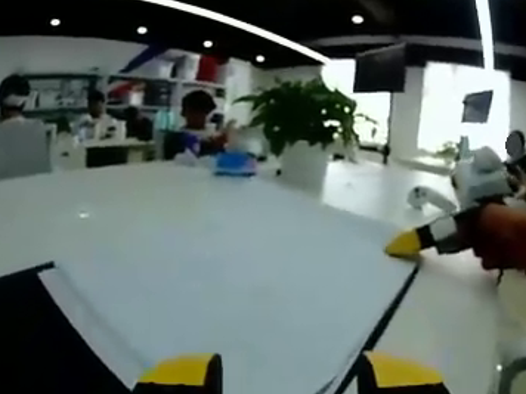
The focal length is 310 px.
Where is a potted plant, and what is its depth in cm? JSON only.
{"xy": [302, 117], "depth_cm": 79.9}
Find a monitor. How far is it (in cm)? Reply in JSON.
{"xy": [380, 68], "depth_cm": 200.6}
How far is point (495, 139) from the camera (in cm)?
406.3
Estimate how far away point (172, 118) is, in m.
4.142
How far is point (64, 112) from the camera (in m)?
3.674
